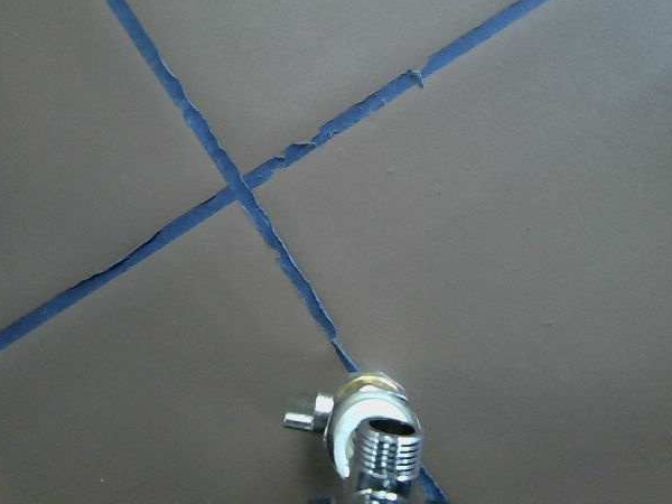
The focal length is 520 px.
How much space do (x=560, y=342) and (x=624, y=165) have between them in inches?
4.42

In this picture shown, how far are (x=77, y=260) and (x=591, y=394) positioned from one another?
1.017ft

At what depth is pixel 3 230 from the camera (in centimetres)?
31.0

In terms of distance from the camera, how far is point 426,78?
1.032 ft

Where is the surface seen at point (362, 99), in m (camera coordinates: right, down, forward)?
(0.016, -0.093, 0.314)

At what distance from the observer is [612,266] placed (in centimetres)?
30.3

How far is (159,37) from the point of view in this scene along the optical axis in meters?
0.319

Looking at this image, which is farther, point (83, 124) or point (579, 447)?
point (83, 124)

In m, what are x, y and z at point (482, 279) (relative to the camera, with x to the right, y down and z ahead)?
(0.086, 0.016, 0.304)

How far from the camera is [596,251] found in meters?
0.304

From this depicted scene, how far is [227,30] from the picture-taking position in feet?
1.048

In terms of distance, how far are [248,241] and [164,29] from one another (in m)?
0.143

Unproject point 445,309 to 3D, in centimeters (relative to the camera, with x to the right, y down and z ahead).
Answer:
(6.4, 3.4, 30.2)

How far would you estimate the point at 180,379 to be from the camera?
0.301m

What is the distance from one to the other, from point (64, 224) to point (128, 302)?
62 millimetres

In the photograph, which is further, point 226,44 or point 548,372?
point 226,44

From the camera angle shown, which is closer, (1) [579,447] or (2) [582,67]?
(1) [579,447]

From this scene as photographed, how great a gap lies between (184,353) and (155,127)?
0.137m

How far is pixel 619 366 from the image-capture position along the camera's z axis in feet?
0.977

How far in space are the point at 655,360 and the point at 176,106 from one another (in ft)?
1.048

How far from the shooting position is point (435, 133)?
0.312 meters
